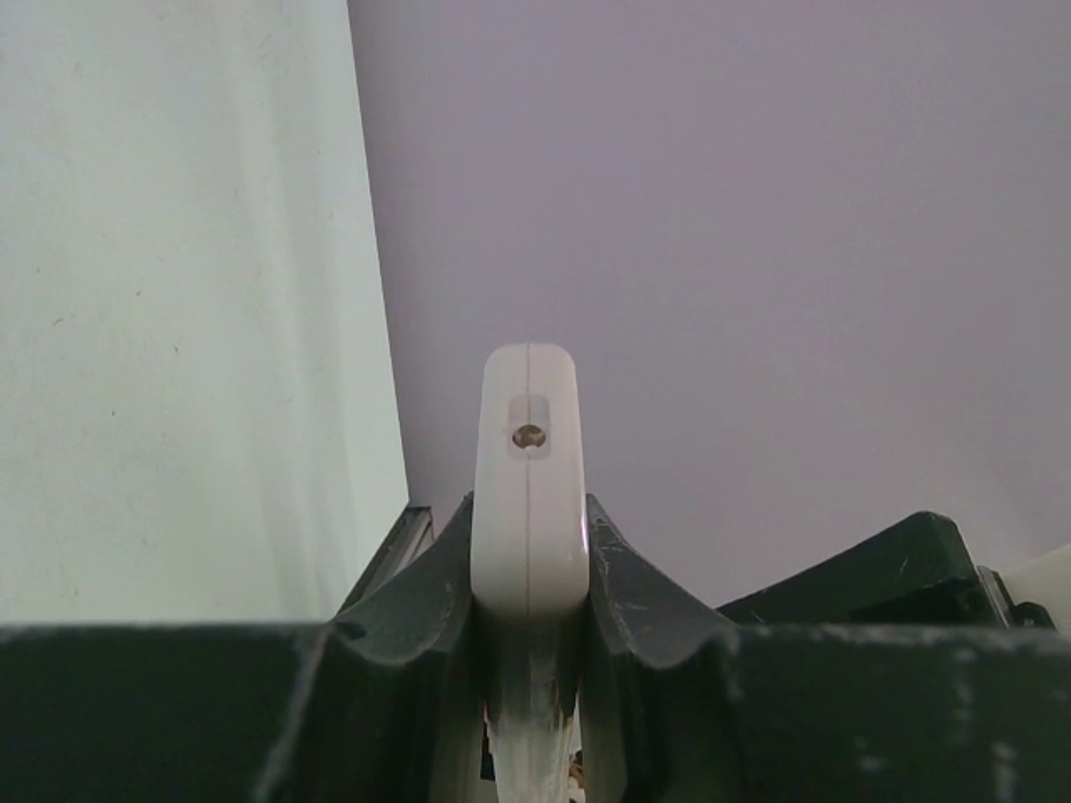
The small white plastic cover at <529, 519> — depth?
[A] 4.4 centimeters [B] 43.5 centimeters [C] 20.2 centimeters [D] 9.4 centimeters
D
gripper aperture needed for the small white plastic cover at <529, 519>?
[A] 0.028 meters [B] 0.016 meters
B
